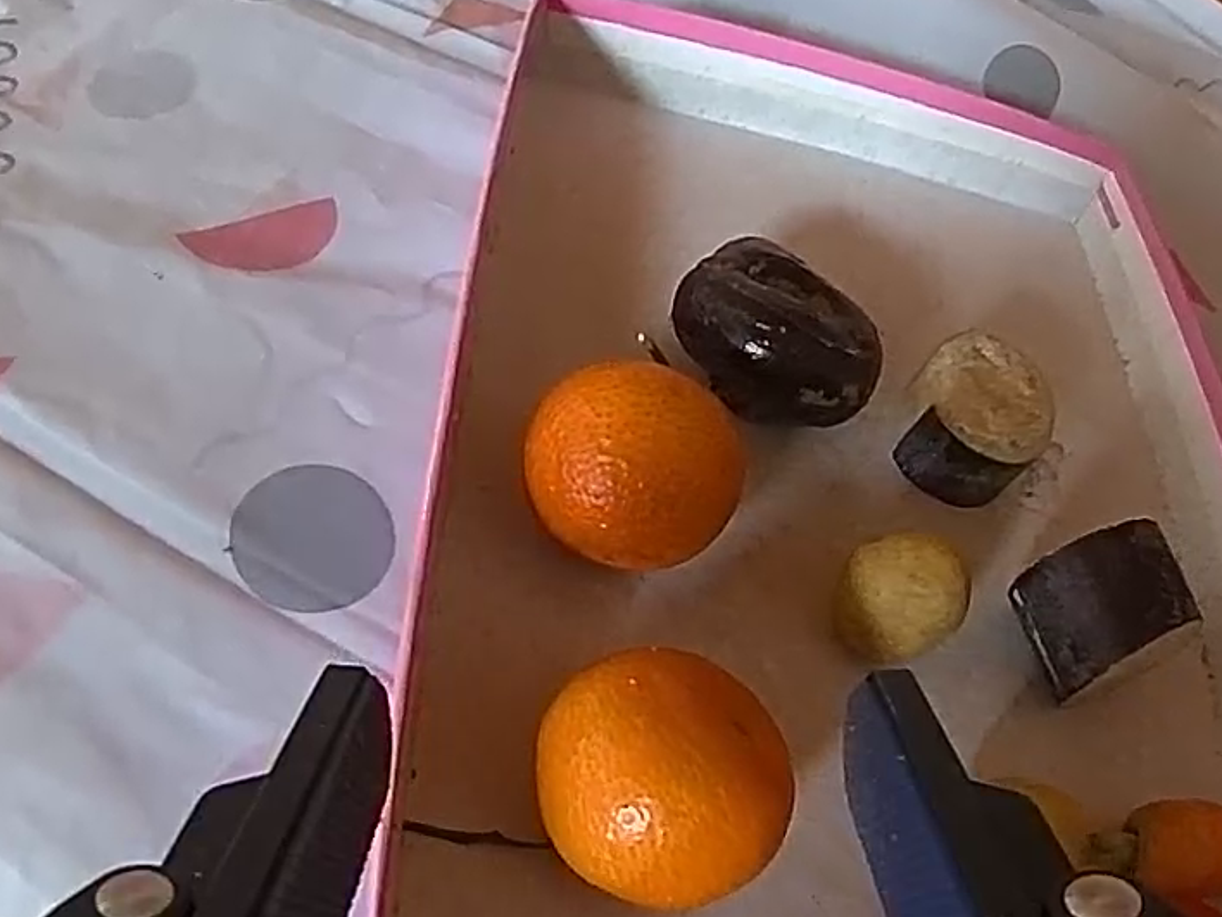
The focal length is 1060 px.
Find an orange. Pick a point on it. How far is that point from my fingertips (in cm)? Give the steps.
Where the fingertips would meet: pixel (610, 687), depth ≈ 13.1 cm
Orange: pixel (665, 777), depth ≈ 14.1 cm
Ahead = object depth - fingertip depth = 14.1 - 13.1 = 1.0 cm
Right of the fingertips ≈ 0.8 cm
Down from the fingertips ≈ 1.6 cm
Total distance = √(ahead² + right² + down²) = √(1.0² + 0.8² + 1.6²) = 2.0 cm
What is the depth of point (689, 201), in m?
0.272
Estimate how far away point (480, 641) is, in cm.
18.4
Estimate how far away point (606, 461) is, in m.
0.176
